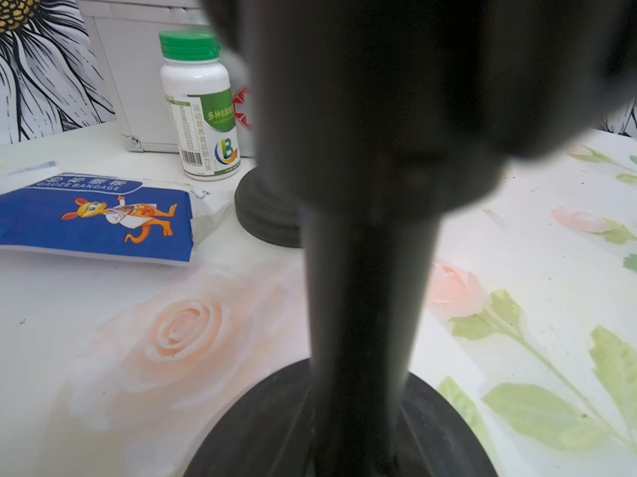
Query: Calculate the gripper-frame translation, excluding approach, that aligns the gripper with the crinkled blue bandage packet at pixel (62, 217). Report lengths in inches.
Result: Left 6.5 inches, up 0.5 inches.
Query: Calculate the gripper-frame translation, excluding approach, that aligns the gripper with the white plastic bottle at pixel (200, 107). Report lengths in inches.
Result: Left 4.8 inches, up 2.2 inches.
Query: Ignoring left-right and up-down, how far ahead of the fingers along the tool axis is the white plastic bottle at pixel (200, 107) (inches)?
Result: Approximately 7.9 inches.
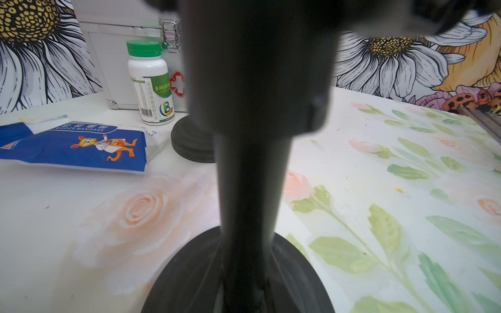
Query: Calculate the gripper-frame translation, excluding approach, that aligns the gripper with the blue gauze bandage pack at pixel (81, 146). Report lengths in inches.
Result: Left 6.5 inches, up 0.5 inches.
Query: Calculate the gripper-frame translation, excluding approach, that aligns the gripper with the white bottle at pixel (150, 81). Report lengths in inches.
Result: Left 5.2 inches, up 2.3 inches.
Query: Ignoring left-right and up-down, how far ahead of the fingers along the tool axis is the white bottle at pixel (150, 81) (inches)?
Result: Approximately 7.8 inches.
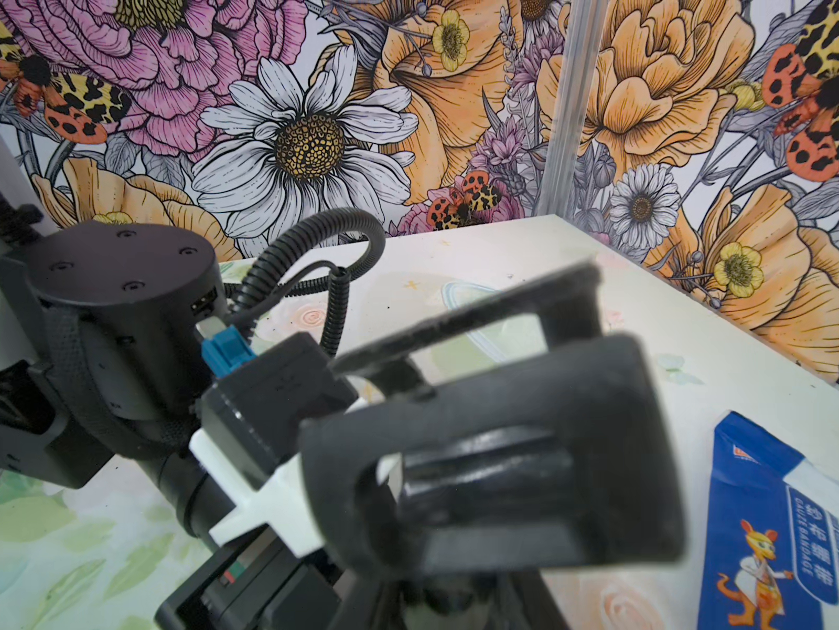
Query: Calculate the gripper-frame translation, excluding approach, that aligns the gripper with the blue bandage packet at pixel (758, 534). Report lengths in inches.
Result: Right 7.2 inches, down 4.1 inches.
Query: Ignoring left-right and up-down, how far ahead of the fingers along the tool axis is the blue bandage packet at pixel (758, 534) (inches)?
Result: Approximately 2.9 inches.
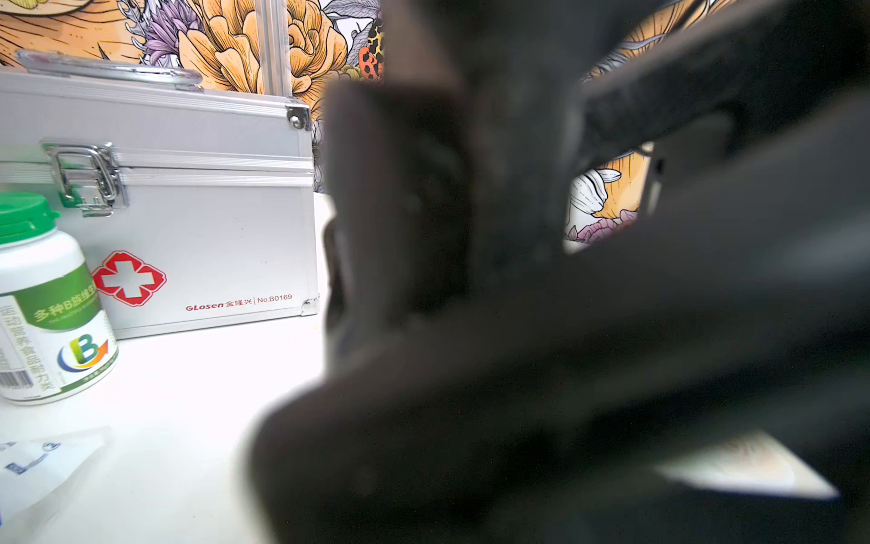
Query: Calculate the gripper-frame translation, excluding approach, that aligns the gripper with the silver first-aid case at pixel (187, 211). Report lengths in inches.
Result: Left 6.4 inches, up 0.9 inches.
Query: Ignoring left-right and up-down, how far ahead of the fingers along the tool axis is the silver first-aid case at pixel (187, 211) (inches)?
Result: Approximately 5.5 inches.
